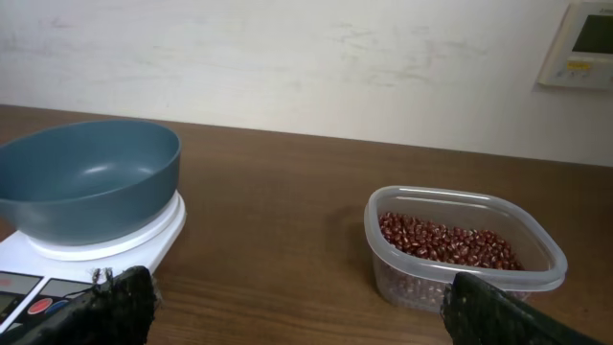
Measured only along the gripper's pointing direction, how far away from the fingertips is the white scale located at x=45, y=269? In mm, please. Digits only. 139
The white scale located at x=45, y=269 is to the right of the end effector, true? no
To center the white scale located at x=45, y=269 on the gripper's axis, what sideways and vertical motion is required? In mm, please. left by 230, then down by 121
